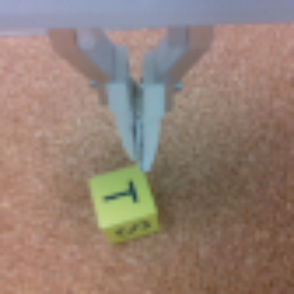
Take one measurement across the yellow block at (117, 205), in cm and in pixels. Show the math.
Physical size ≈ 3.5 cm
Opposite edges: (96, 211), (153, 197)
Apparent size = sqrt((153 - 96)^2 + (211 - 197)^2) = 59 px
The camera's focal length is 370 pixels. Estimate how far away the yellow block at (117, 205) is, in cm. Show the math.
Depth = focal length * physical size / apparent size = 370 * 3.5 / 59 = 21.9 cm
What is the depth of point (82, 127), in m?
0.284
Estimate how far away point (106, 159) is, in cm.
27.0
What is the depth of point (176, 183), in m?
0.259
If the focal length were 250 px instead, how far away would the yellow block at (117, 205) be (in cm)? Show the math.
Depth = focal length * physical size / apparent size = 250 * 3.5 / 59 = 14.8 cm
